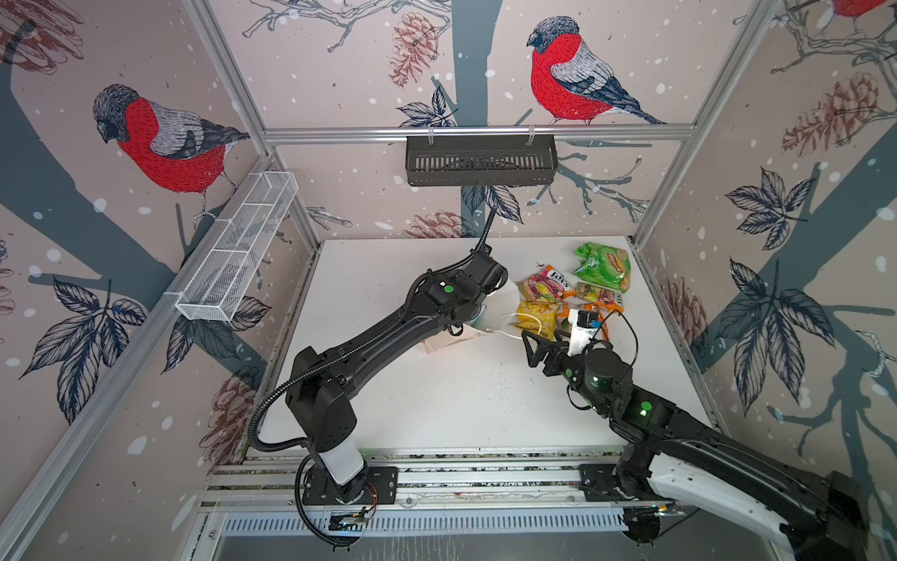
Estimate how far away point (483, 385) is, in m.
0.893
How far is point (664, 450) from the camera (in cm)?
53.0
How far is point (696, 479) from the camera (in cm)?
57.7
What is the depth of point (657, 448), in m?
0.540
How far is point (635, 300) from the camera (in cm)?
107.3
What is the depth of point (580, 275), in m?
1.066
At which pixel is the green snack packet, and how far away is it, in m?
(608, 265), 1.043 m
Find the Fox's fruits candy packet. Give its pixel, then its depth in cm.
(550, 284), 106.2 cm
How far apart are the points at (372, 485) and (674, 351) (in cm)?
85.8
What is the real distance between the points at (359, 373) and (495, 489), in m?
0.510
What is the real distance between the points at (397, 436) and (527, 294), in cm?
54.1
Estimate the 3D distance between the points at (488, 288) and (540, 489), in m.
0.484
